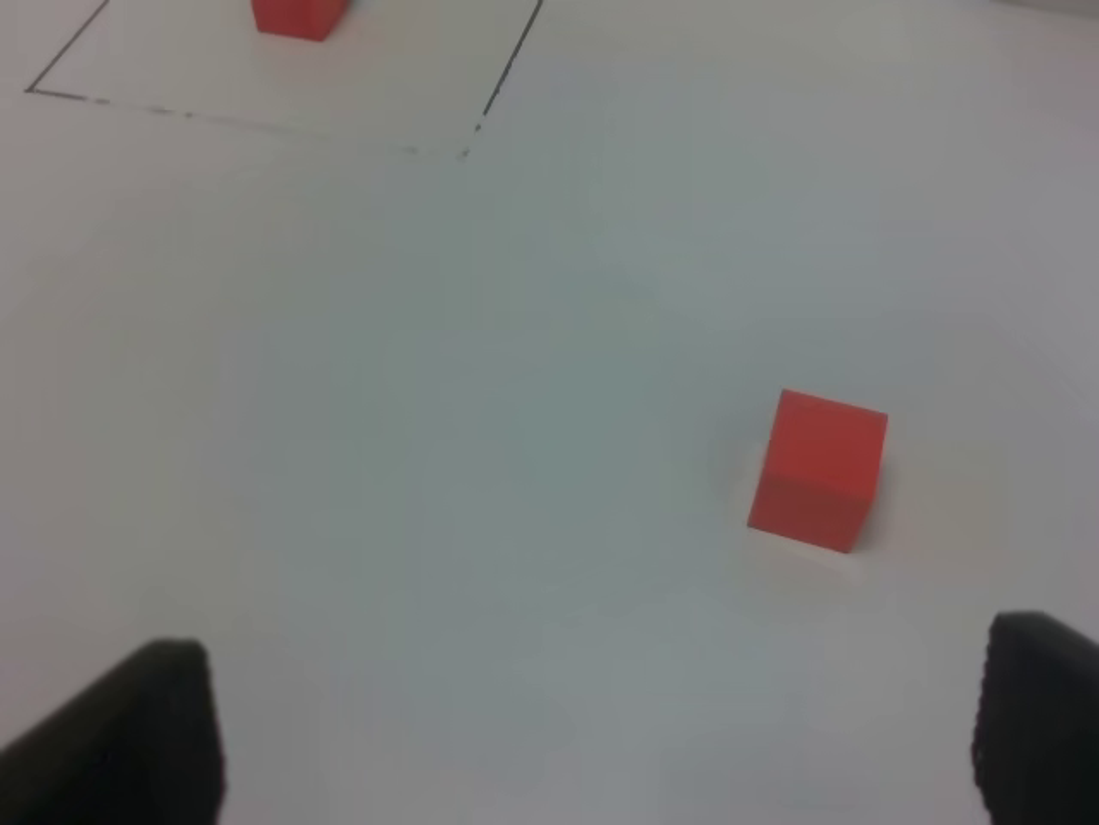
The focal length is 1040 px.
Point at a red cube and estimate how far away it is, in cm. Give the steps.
Position in the image: (818, 468)
Endpoints: (803, 542), (839, 403)
Size in pixels = sqrt((839 - 803)^2 + (542 - 403)^2) = 144 px
True size: about 5.6 cm
Distance from the camera = focal length * true size / size in pixels = 1040 * 5.6 / 144 = 40.4 cm
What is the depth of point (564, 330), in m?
0.483
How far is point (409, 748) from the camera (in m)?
0.360
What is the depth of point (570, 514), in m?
0.421
